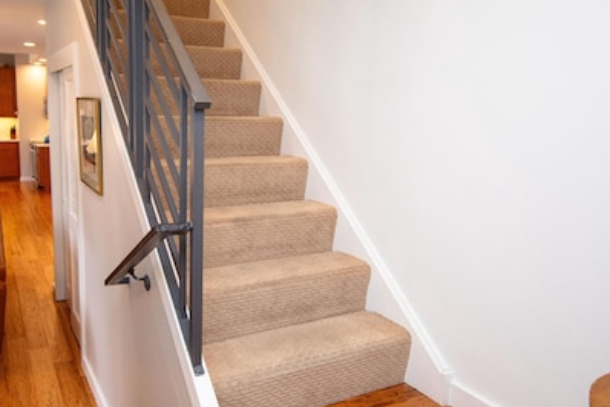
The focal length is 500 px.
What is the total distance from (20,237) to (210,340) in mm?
5331

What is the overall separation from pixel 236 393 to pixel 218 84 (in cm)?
176

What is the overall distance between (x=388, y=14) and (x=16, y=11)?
372cm

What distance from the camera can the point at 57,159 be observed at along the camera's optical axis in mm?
3928

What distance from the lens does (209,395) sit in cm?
162

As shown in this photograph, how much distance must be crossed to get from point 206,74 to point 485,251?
196 centimetres

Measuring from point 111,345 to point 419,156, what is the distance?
190 centimetres

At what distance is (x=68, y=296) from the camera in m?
4.35

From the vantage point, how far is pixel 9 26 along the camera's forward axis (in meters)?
5.39

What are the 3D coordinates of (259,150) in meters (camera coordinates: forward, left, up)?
(2.80, 0.26, 0.30)

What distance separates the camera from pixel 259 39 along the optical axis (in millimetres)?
3043

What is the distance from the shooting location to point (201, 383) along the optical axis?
1630 millimetres

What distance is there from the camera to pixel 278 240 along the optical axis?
2.36 meters

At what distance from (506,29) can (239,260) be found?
53.8 inches

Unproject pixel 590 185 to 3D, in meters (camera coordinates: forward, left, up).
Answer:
(1.54, -0.79, 0.05)

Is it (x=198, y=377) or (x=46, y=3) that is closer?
(x=198, y=377)

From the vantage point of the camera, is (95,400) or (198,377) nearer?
(198,377)

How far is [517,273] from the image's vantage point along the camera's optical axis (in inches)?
69.0

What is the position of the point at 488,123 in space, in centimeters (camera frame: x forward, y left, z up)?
(180, -61, 28)

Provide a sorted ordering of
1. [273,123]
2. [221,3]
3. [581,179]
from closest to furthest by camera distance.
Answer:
1. [581,179]
2. [273,123]
3. [221,3]

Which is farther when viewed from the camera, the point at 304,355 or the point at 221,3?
the point at 221,3

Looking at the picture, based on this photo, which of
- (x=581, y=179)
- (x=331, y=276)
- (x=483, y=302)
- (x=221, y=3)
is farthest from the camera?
(x=221, y=3)

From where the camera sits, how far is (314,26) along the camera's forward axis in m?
2.58
